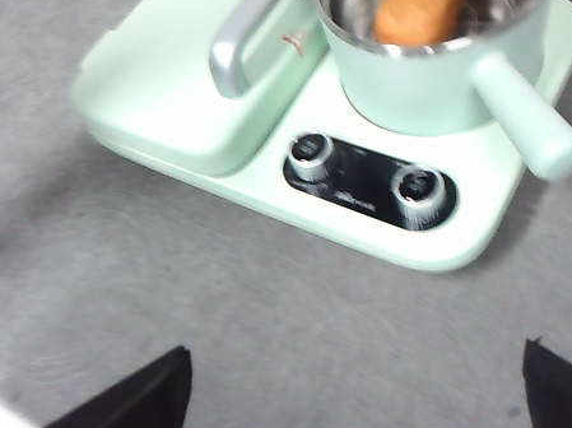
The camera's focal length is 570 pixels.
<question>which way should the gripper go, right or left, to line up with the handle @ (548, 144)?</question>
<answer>Right.</answer>
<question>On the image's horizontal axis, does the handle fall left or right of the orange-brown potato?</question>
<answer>Right.</answer>
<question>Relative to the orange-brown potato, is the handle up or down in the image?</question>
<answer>Down.</answer>
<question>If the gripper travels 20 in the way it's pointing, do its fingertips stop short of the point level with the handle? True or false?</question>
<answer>False.</answer>
